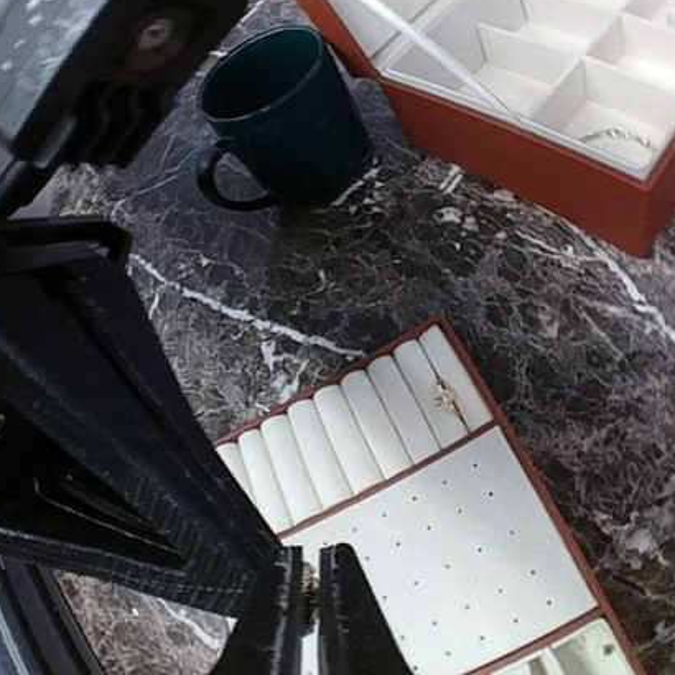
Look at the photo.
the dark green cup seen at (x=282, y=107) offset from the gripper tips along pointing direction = 25.0 cm
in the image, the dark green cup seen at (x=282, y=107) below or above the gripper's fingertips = above
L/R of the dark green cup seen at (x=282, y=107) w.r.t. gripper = left
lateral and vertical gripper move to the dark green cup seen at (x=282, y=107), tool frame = left by 1.5 cm, then up by 4.4 cm
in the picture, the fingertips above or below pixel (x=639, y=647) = above
